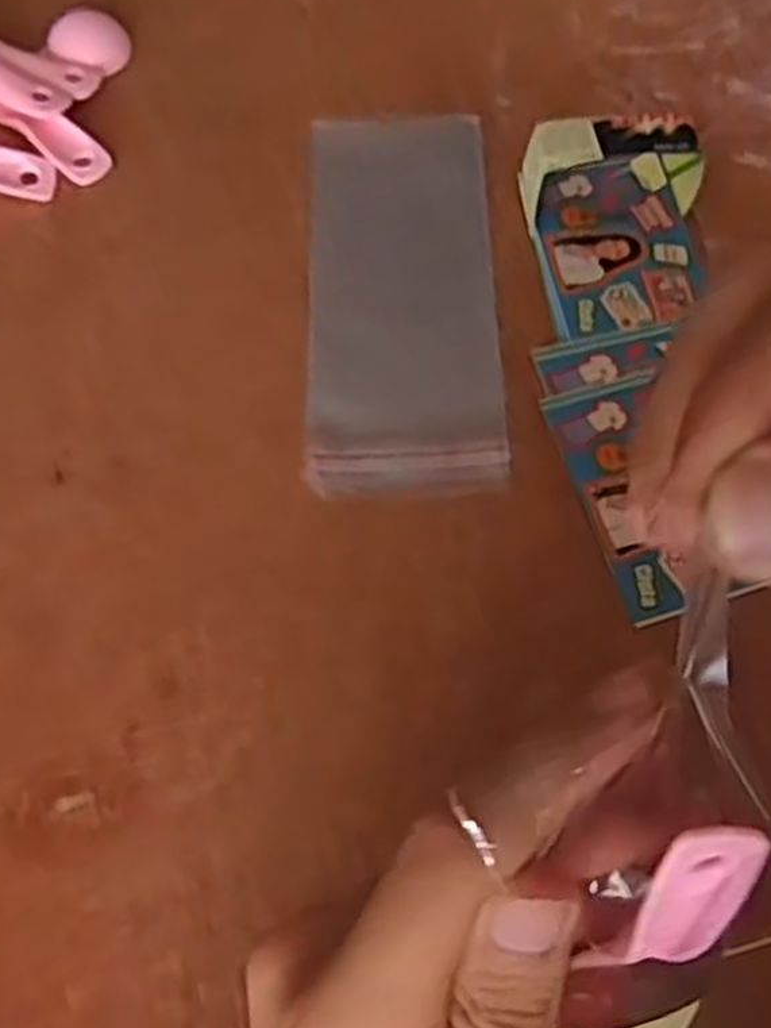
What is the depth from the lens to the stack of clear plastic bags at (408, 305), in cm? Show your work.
Opposite edges: (393, 118), (408, 491)
Real size across the line of sight ≈ 14.4 cm
Size in the image = sqrt((408 - 393)^2 + (491 - 118)^2) = 373 px
Focal length ≈ 1010 px
Depth = focal length * real size / size in the image = 1010 * 14.4 / 373 = 39.0 cm
